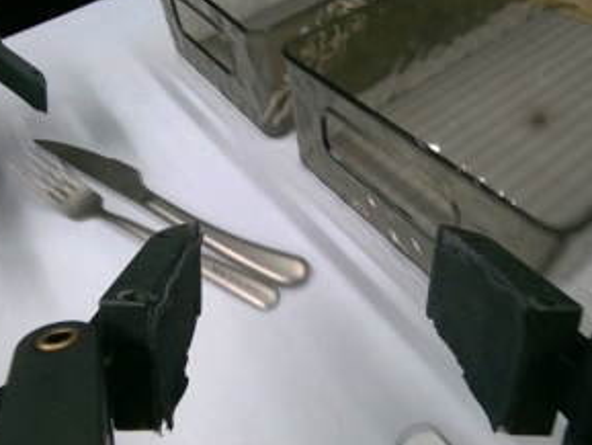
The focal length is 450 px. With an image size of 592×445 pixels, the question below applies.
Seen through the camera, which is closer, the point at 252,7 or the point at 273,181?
the point at 273,181

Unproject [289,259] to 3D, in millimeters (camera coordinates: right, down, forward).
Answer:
(-3, 19, 228)

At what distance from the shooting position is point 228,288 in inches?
8.91

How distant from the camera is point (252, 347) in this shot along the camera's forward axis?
0.21m

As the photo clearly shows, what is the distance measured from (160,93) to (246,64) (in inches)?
4.44

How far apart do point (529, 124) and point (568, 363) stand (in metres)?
0.24

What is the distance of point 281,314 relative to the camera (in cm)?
21.5

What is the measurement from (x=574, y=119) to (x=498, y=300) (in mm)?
248

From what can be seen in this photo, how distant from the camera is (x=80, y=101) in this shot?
344 mm

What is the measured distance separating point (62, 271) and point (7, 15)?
0.36 m

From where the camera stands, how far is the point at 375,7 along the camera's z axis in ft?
0.84

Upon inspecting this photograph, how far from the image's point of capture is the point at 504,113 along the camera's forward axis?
28.3 centimetres

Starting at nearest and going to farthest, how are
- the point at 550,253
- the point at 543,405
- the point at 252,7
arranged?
the point at 543,405 < the point at 550,253 < the point at 252,7

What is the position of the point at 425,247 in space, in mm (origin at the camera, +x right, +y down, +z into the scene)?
(58, 11, 206)

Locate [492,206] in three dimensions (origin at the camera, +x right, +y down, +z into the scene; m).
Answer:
(0.065, -0.005, 0.152)

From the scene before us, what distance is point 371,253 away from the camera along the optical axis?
23.0cm

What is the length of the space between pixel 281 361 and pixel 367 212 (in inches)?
3.46

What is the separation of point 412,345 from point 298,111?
0.13 meters

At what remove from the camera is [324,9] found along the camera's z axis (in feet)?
0.79

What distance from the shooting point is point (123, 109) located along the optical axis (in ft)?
1.09

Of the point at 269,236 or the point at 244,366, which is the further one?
the point at 269,236

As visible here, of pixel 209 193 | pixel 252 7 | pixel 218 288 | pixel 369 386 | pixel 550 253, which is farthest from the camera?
pixel 252 7

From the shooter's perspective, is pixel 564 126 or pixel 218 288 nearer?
pixel 218 288
